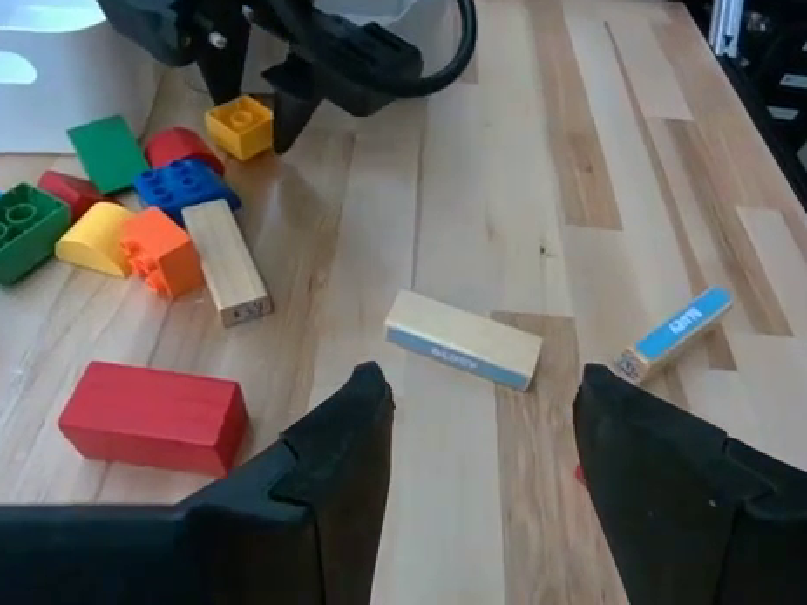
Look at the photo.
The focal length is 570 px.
Operator: Turn the image upside down: which of the orange brick near [157, 246] or the red block near [157, 419] would now appear lower?
Robot: The orange brick.
Operator: With columns numbered from the right edge, is the column shift that would bring the red block near [157, 419] to the centre positive or negative?
Robot: Negative.
